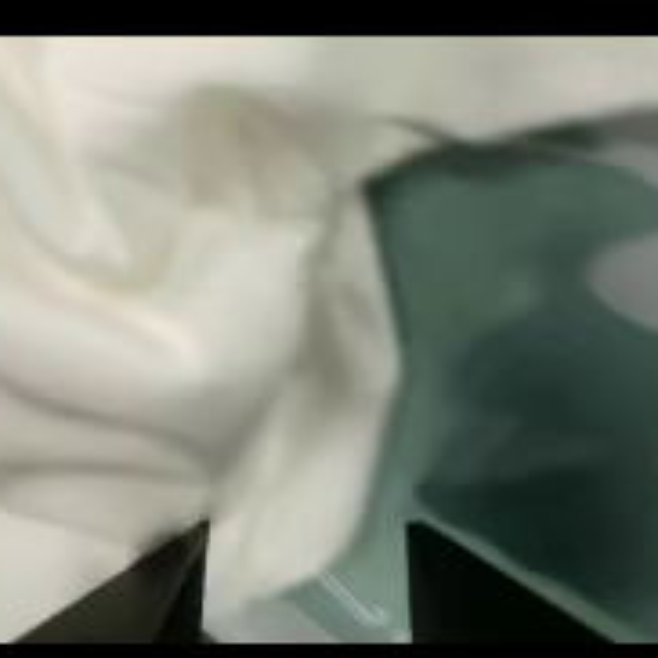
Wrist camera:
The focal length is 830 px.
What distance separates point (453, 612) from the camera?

0.153 m

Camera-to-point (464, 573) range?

0.156 m

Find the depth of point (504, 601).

0.143 m

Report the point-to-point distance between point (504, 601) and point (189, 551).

0.066 m

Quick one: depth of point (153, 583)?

0.151 m

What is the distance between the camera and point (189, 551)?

0.170 m

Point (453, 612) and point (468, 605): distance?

0.007 m

